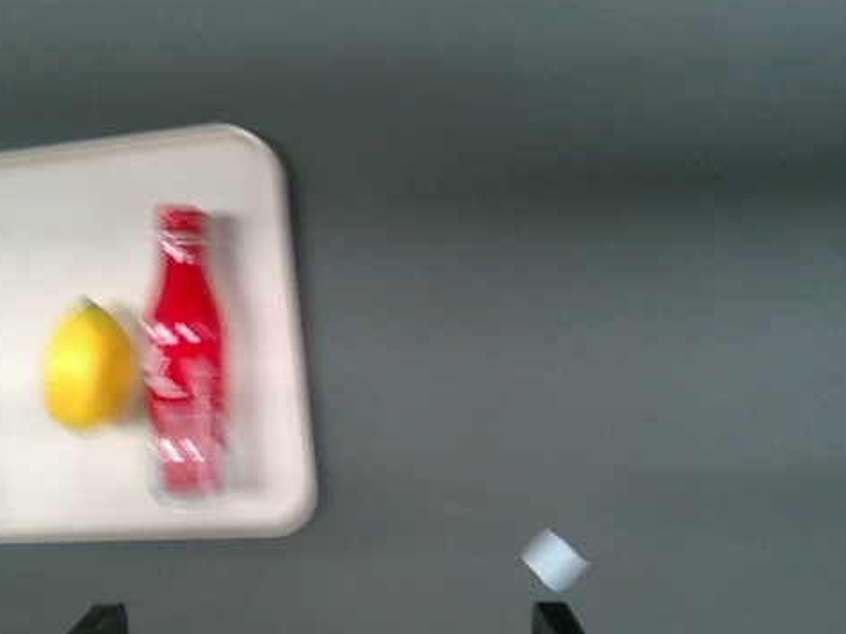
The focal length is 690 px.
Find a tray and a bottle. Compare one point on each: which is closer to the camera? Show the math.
Tray: at (11, 235), depth ≈ 46.8 cm
Bottle: at (182, 360), depth ≈ 42.1 cm
Comparison: 42.1 < 46.8
Closer: bottle
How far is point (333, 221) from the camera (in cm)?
44.4
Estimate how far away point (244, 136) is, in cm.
43.8
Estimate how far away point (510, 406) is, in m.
0.452
